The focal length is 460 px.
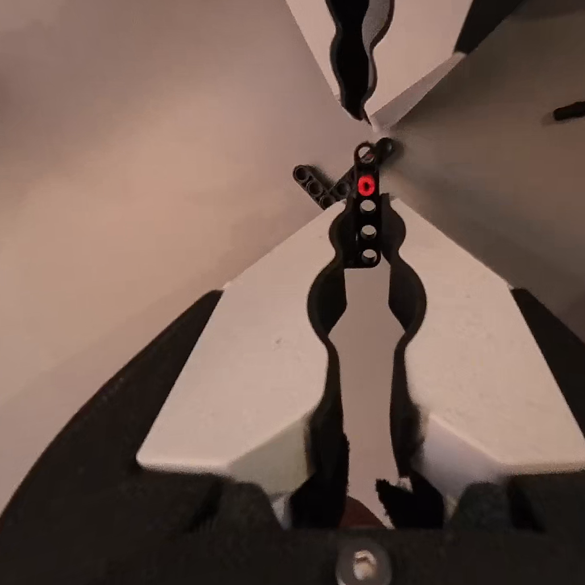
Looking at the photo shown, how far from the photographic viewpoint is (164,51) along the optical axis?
19.3 centimetres

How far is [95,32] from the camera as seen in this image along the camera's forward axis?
0.198m

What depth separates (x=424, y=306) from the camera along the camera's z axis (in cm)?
8.7

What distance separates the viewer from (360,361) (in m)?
0.212

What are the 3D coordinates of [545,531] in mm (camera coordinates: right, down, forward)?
(31, 29, 54)

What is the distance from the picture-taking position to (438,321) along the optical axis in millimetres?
84

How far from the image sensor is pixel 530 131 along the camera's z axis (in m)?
0.163

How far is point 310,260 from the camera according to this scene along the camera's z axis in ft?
0.341

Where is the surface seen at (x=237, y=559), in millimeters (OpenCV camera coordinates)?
(-5, 28, 55)

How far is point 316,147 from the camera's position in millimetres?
188

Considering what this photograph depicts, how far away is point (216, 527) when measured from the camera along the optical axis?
6.2cm

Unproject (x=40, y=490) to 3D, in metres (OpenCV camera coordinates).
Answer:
(-0.031, 0.025, 0.070)
